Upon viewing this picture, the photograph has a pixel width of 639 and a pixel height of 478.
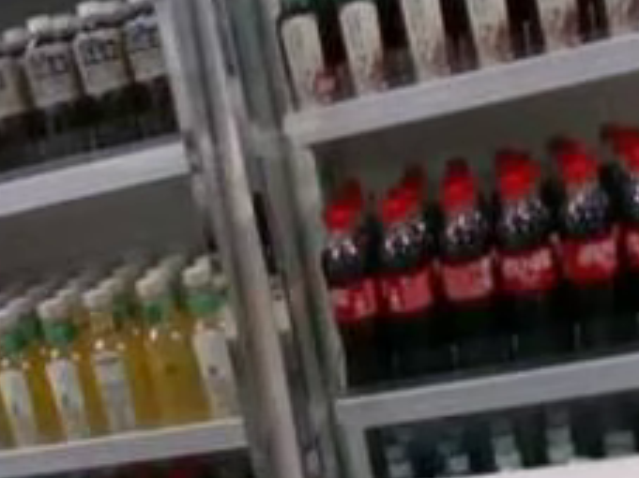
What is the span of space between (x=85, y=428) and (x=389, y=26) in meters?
0.653

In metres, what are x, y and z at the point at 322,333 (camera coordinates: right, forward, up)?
(0.001, 1.162, -0.119)

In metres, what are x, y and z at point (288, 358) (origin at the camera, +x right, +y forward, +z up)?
(-0.038, 1.076, -0.139)

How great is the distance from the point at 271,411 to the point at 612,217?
1.490 feet

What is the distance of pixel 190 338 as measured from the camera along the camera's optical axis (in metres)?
1.205

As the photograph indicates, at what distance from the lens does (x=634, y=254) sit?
3.618 feet

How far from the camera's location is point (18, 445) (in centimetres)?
125.3

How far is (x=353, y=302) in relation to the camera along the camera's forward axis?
114.7cm

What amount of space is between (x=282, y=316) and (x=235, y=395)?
0.558 ft

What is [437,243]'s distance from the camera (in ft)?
3.842

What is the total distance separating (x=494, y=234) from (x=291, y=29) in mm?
346

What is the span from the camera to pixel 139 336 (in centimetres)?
122.5

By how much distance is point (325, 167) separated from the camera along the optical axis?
55.95 inches

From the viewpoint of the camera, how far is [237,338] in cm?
107.0

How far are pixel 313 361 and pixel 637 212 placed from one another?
412 millimetres

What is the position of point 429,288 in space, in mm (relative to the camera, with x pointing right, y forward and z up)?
(130, 1149, -62)

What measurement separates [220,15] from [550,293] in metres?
0.497

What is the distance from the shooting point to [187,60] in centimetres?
104.3
